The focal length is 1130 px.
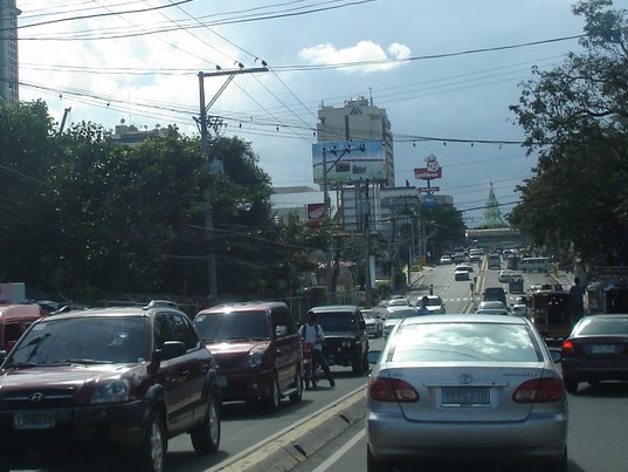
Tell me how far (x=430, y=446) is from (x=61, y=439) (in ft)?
10.9

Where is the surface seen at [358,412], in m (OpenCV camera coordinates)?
(0.66, 2.70, 17.61)

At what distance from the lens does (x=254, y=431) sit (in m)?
16.1

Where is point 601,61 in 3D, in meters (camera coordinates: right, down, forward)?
(9.22, -5.63, 36.86)

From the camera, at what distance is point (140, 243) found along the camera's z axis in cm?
3836

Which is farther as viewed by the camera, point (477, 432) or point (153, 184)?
point (153, 184)

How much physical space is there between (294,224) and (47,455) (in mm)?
46235

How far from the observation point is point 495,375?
10.0 m

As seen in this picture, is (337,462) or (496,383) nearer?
(496,383)

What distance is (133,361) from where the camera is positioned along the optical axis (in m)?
11.5

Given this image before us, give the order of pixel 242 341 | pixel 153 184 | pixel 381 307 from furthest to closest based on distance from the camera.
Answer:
1. pixel 381 307
2. pixel 153 184
3. pixel 242 341

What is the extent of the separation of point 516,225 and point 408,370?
48.0 meters

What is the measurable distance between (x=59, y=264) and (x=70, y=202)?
2.23m

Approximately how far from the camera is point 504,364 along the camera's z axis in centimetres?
1019

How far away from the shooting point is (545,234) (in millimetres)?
51852

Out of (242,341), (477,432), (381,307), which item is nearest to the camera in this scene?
(477,432)

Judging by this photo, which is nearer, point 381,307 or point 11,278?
point 11,278

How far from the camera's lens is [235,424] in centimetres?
1757

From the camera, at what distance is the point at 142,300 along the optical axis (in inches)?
1452

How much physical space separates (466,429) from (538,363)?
0.97 m

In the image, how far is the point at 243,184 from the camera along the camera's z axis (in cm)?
6460

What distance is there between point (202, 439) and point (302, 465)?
1.37 meters

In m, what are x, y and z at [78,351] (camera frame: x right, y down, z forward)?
(-2.44, 1.20, 11.62)
